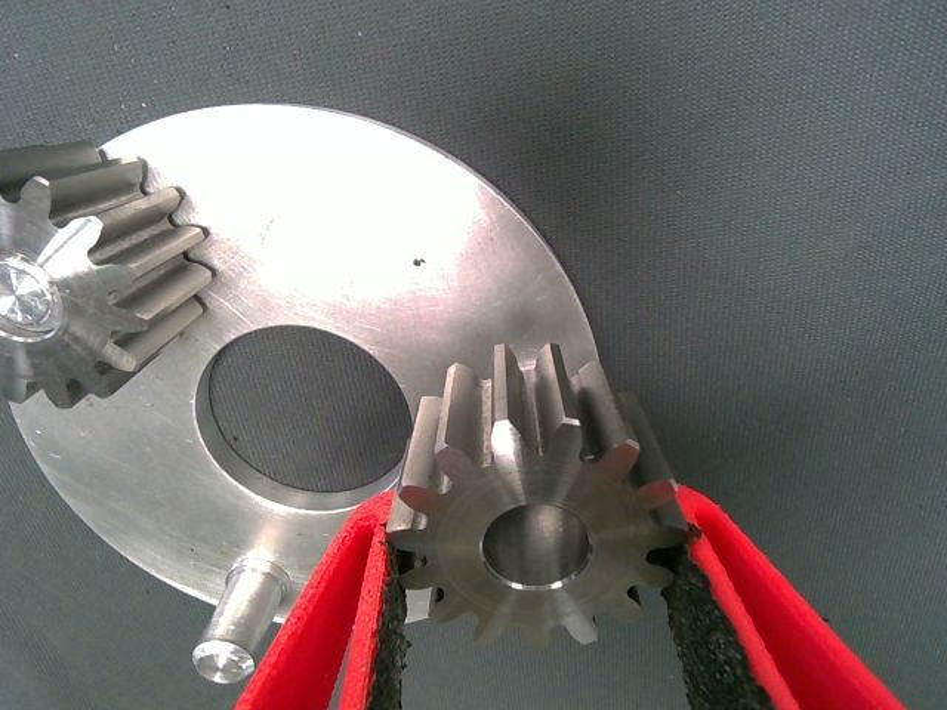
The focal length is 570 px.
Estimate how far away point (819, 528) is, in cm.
14.9
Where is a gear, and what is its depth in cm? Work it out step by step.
Position in the image: (99, 284)
Edge pixels: (105, 159), (105, 395)
Span in pixels = 395 - 159 = 236 px
Real span ≈ 3.9 cm
Distance = focal length × real span / span in pixels = 570 × 3.9 / 236 = 9.4 cm
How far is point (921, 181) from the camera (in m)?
0.11
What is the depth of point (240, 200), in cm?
10.7
